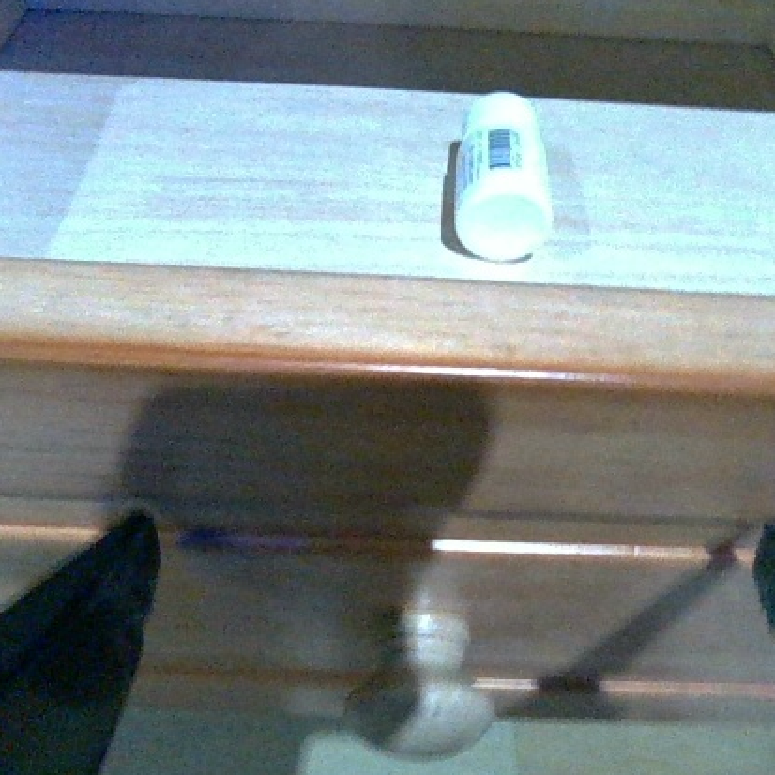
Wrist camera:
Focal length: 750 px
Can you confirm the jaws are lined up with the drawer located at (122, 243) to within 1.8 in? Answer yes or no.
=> no
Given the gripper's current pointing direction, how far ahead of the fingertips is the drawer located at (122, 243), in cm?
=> 15.3
